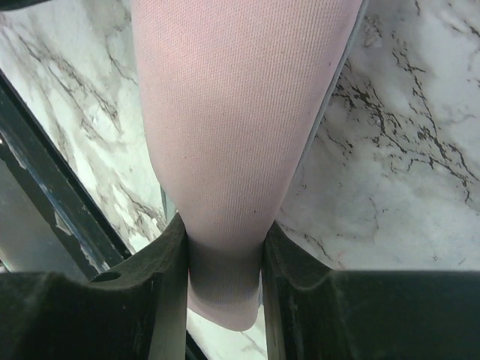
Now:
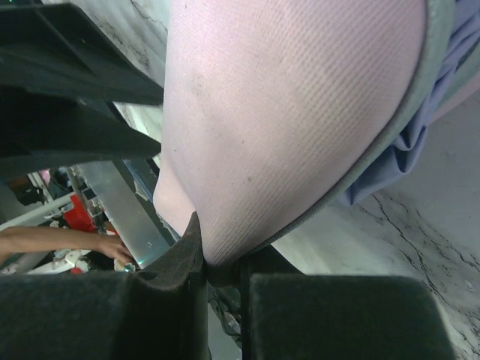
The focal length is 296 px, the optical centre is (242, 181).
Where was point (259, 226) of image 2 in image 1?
moved
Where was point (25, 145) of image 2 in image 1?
out of view
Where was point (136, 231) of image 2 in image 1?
[37, 261]
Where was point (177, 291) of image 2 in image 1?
on the gripper
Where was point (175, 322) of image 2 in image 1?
on the gripper
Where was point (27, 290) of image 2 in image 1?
on the gripper
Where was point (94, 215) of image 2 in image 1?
out of view
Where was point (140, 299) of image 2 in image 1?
on the gripper
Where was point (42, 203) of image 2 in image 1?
out of view
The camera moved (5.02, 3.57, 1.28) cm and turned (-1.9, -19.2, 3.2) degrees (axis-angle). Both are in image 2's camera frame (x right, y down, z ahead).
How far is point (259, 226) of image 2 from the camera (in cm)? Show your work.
In image 1: it moved, so can't triangulate
Depth ≈ 8.6 cm
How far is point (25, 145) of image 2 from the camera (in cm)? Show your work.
In image 1: out of view, so can't triangulate
Depth ≈ 17.5 cm
